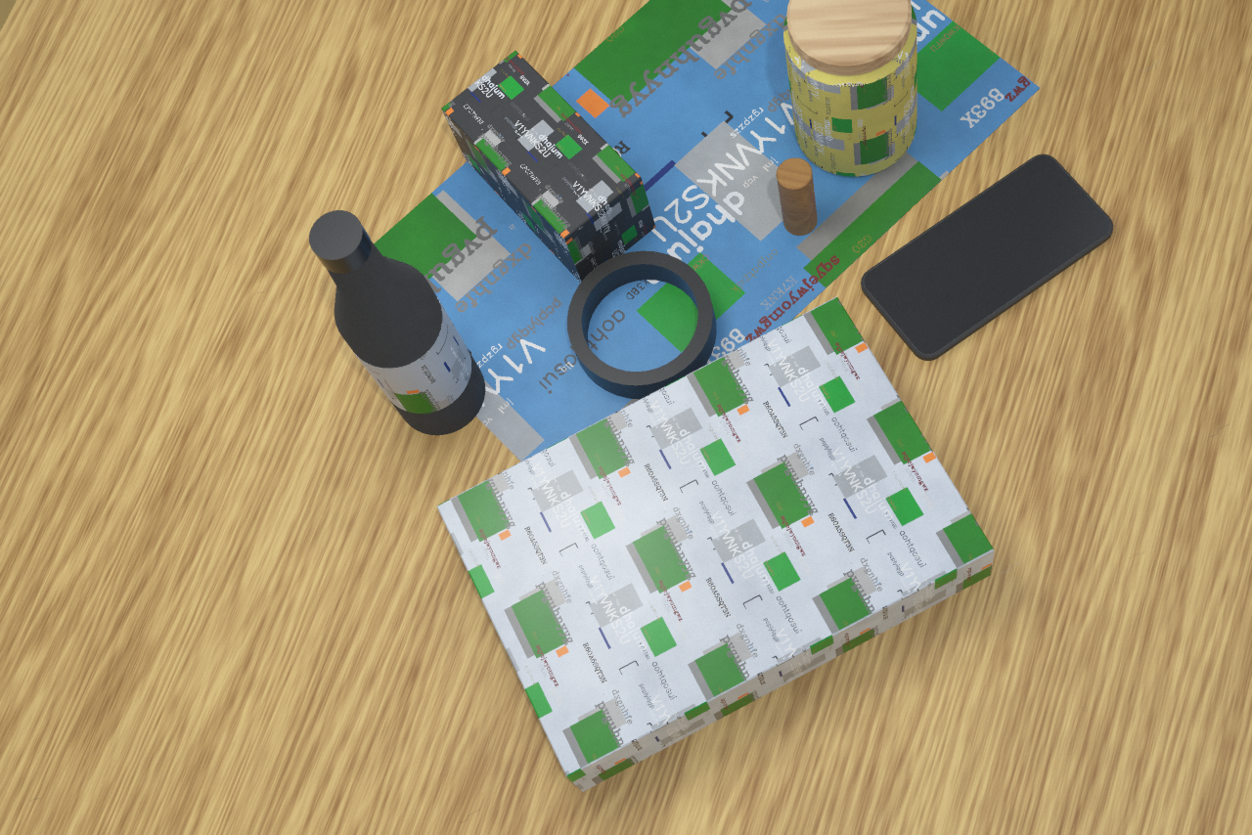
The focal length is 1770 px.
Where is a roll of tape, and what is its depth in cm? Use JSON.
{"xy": [624, 275], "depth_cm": 116.3}
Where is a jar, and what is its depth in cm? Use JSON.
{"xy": [852, 81], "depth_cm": 106.6}
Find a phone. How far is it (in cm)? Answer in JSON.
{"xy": [986, 256], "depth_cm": 113.4}
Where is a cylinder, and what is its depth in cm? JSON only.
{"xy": [797, 196], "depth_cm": 111.6}
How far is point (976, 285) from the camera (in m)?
1.128
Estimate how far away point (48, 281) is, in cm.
124.5
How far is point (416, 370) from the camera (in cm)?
105.9
